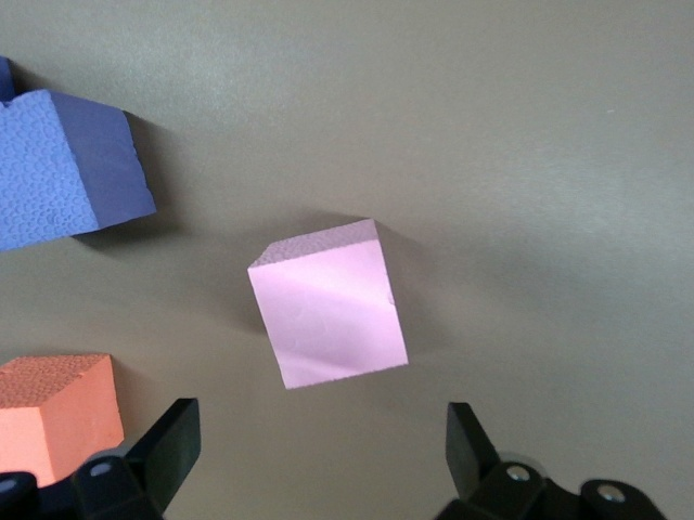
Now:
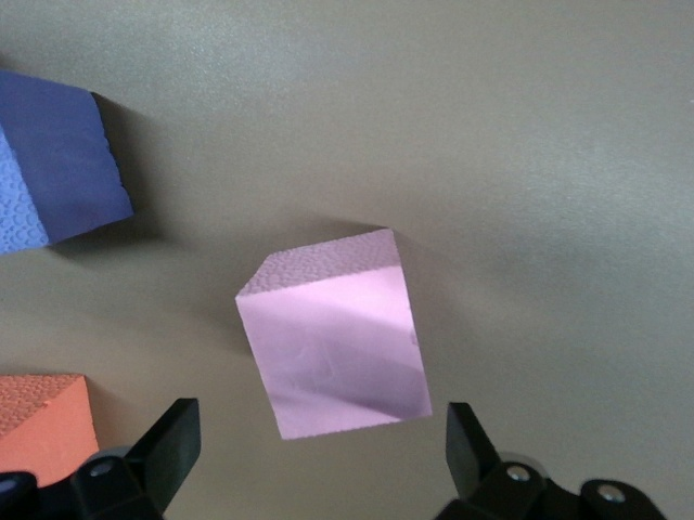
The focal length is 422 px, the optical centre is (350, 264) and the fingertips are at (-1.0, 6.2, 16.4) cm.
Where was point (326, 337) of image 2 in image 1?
[320, 300]
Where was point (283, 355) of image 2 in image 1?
[286, 316]
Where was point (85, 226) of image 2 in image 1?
[122, 218]
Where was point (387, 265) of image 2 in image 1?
[368, 240]
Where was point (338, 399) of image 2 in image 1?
[331, 352]
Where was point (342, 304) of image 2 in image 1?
[332, 273]
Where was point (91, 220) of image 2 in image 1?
[126, 213]
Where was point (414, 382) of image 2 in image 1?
[392, 336]
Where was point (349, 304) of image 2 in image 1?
[338, 273]
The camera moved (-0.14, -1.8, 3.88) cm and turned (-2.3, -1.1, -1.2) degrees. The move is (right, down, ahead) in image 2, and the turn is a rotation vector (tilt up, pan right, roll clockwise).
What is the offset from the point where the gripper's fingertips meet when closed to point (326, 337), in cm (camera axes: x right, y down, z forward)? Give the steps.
Match in image 1: (320, 300)
Lens distortion: small
Without the rotation = (320, 300) rotated by (2.3, 1.1, 1.2) degrees = (328, 282)
Shift in y = 282 - 337 = -55 px
Pixels from centre = 282 - 264 = 18 px
Depth = (focal length * move down - pixels from centre * move ahead) / shift = (422 * (-1.8) - 18 * 3.88) / (-55) = (-759.6 - 69.84) / (-55) = -829.44 / (-55) = 15.1 cm
Right of the camera = (x - centre x) * depth / focal length = (326 - 350) * 15.1 / 422 = -0.9 cm
Down from the camera = (y - centre y) * depth / focal length = (337 - 264) * 15.1 / 422 = 2.6 cm
Offset = (right, down, depth) - fingertips = (-0.9, 2.6, 15.1) - (-1.0, 6.2, 16.4) = (0.1, -3.6, -1.3) cm
Would closing now pinch that exact spot? no
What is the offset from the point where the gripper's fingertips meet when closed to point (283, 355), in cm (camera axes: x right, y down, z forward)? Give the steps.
Match in image 1: (286, 316)
Lens distortion: small
Without the rotation = (286, 316) rotated by (2.3, 1.1, 1.2) degrees = (294, 298)
Shift in y = 298 - 355 = -57 px
Pixels from centre = 298 - 264 = 34 px
Depth = (focal length * move down - pixels from centre * move ahead) / shift = (422 * (-1.8) - 34 * 3.88) / (-57) = (-759.6 - 131.92) / (-57) = -891.52 / (-57) = 15.6 cm
Right of the camera = (x - centre x) * depth / focal length = (283 - 350) * 15.6 / 422 = -2.5 cm
Down from the camera = (y - centre y) * depth / focal length = (355 - 264) * 15.6 / 422 = 3.4 cm
Offset = (right, down, depth) - fingertips = (-2.5, 3.4, 15.6) - (-1.0, 6.2, 16.4) = (-1.5, -2.8, -0.8) cm
Would closing now pinch that exact spot? no
